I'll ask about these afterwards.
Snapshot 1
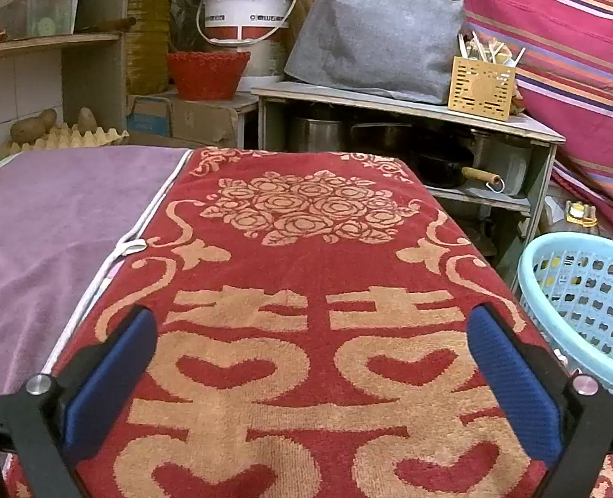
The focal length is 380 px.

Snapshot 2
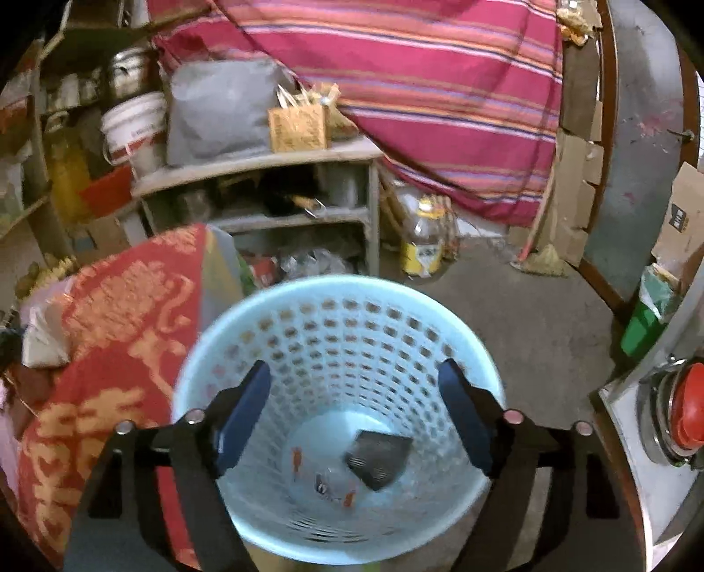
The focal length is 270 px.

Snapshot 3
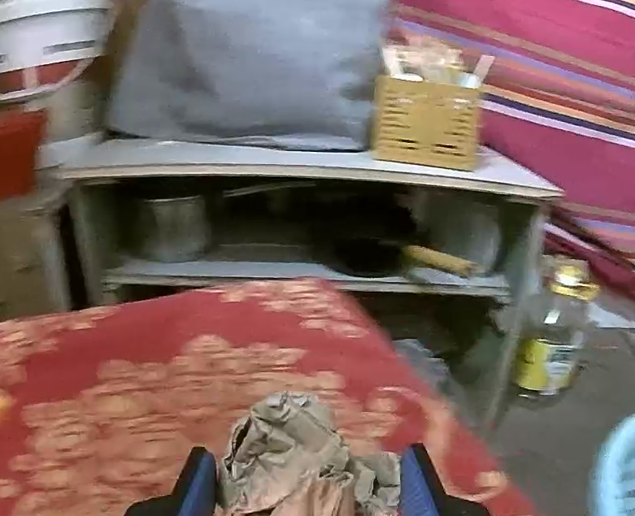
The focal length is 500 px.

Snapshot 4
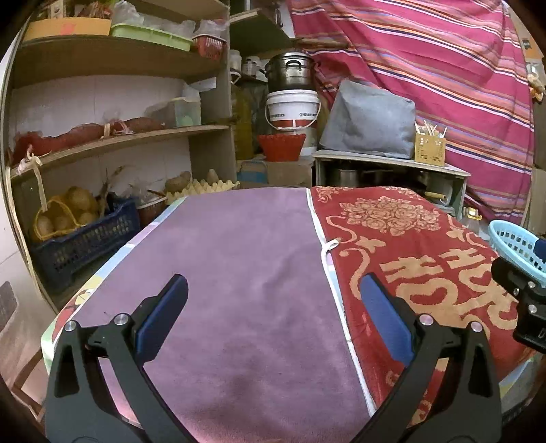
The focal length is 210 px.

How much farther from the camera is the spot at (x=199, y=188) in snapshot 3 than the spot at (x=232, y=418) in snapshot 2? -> 78.2 cm
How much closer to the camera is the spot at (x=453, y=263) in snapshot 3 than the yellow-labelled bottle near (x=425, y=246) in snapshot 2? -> 30.3 cm
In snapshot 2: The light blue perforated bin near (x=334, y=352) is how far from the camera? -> approximately 32.2 cm
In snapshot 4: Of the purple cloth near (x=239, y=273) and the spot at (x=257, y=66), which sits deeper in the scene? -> the spot at (x=257, y=66)
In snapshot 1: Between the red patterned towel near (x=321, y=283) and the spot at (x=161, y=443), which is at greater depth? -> the red patterned towel near (x=321, y=283)
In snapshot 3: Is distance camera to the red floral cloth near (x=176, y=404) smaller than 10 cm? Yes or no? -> no
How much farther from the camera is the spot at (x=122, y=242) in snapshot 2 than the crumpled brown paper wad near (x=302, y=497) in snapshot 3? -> 46.1 cm
